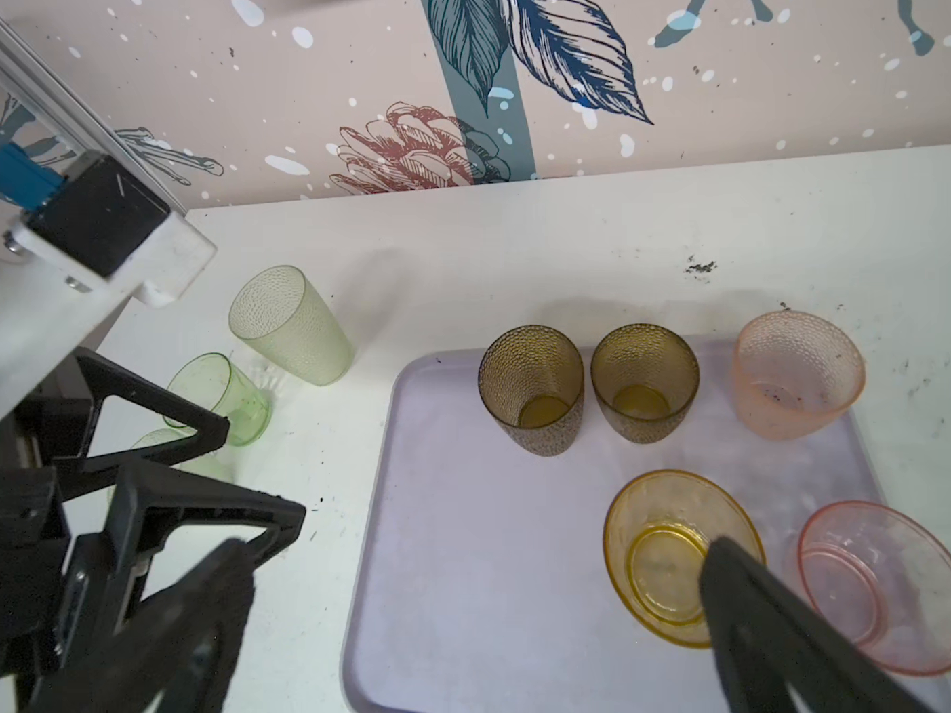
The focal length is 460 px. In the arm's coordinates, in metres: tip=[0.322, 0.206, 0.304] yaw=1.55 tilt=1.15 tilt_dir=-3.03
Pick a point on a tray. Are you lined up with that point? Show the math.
Tray: pixel (463, 569)
Where the gripper would land, going straight down: (596, 642)
Offset right in the picture ≈ -0.095 m
Offset up in the picture ≈ 0.046 m
Picture right, in the arm's axes = (cos(yaw), sin(yaw)) = (cos(1.55), sin(1.55)) = (0.021, 1.000)
Picture up, in the arm's axes = (-sin(yaw), cos(yaw)) = (-1.000, 0.021)
Move = offset right × picture right + offset up × picture up = -0.095 × (0.021, 1.000) + 0.046 × (-1.000, 0.021) = (-0.048, -0.094) m
New position = tip + move = (0.322, 0.206) + (-0.048, -0.094) = (0.274, 0.112) m
Length of the move = √((-0.048)² + (-0.094)²) = 0.106 m
Lined up (within 0.02 m)? 0.106 ≥ 0.02, so no
